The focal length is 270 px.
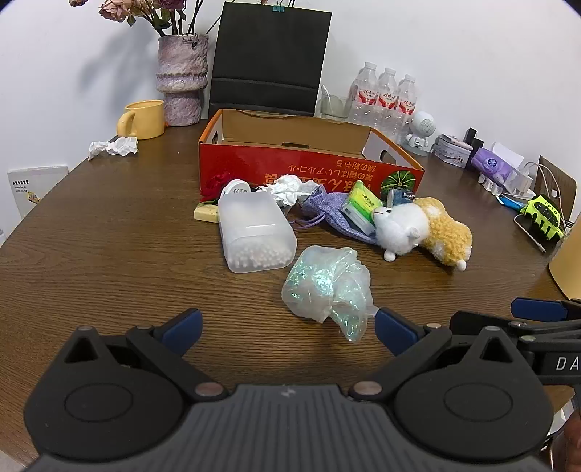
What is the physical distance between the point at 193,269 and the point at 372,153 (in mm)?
434

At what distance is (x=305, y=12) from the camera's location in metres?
0.437

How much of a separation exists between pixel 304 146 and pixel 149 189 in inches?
13.00

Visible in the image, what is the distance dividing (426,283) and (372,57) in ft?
2.115

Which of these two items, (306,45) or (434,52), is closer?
(306,45)

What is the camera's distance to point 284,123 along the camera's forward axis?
512mm

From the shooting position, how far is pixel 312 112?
58.7 cm

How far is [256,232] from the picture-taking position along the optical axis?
235 mm

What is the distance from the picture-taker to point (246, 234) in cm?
23.1

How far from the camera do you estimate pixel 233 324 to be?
8.07 inches

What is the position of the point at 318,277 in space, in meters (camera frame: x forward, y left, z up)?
(0.187, -0.021, -0.024)

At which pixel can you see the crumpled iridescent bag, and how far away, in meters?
(328, 286), 0.184 meters

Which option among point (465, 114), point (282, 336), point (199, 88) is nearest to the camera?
point (282, 336)

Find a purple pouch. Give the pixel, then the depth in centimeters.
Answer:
(326, 210), 29.5 centimeters

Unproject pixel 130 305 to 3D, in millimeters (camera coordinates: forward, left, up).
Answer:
(199, 135, -53)

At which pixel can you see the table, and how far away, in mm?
[109, 254], 238 mm

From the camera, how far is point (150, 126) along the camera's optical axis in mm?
493

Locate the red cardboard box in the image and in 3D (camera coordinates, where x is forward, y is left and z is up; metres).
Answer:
(254, 163), at (0.336, 0.044, 0.102)

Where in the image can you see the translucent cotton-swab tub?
(254, 232)

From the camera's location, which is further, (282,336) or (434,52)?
(434,52)

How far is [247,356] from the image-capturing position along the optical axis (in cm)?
18.5

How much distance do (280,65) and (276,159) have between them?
0.346 metres
